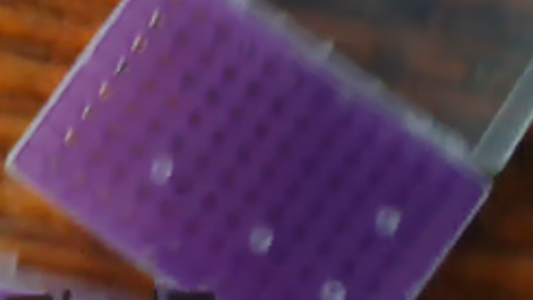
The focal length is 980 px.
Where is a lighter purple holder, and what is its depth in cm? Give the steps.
Pixel: (238, 168)
Endpoints: (85, 57), (413, 296)
Apparent size = √((413 - 85)² + (296 - 57)²) = 406 px
Real size ≈ 12.1 cm
Distance = focal length × real size / apparent size = 980 × 12.1 / 406 = 29.2 cm
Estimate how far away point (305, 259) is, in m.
0.293
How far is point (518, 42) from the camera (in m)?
0.337
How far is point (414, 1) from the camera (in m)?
0.337
